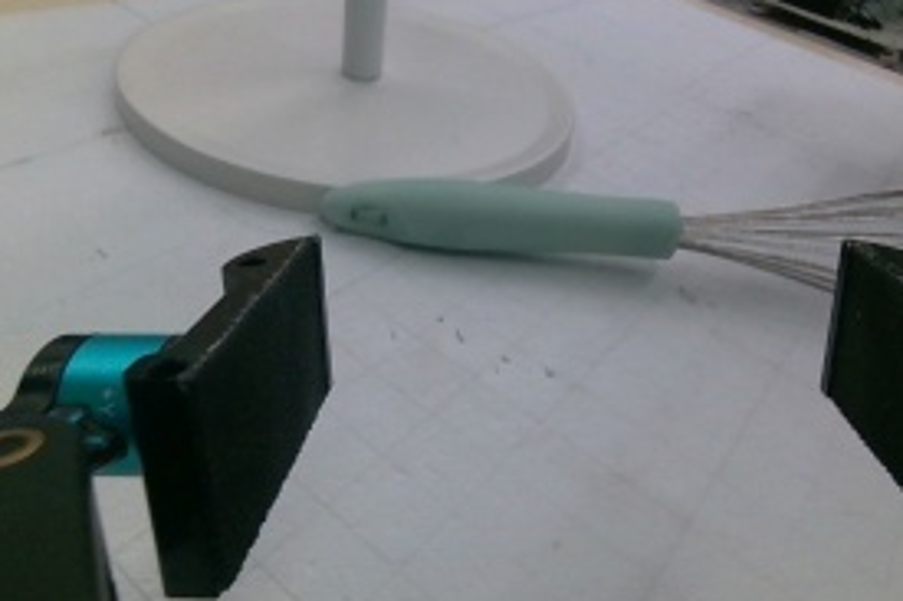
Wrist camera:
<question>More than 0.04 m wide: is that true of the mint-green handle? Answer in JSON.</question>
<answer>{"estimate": false}</answer>
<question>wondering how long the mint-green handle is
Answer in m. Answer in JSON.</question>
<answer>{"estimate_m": 0.128}</answer>
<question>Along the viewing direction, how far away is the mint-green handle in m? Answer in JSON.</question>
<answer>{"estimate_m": 0.250}</answer>
